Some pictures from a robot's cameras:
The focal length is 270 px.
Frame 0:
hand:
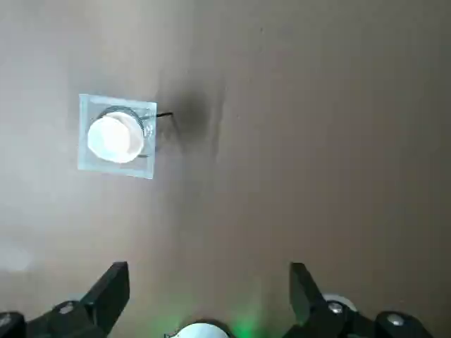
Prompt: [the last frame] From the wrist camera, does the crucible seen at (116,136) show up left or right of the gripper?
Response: left

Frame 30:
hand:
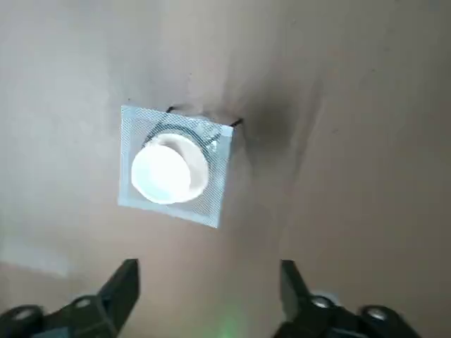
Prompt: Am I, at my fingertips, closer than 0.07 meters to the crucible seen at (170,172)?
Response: no

